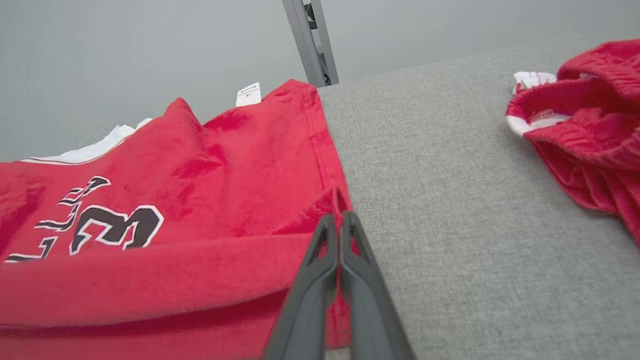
What's the distance between pixel <581, 119> and the garment located at <186, 173>? No need to be exact.

about 25 centimetres

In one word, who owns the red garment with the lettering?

Unknown

Check which of pixel <145, 163> and pixel <581, 119> is farther from the camera.

pixel <145, 163>

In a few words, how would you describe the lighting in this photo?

Bright, soft and even

How far off is pixel <22, 118> from whoever took this picture? No need to be exact.

about 65 centimetres

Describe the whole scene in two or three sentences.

A red garment with black and white lettering lies on a grey fabric-like surface, with the dark jaws of a gripper reaching over its edge. Another bunched red cloth with some white on it sits at the right. Behind them is a plain grey background with a metal strip near the top.

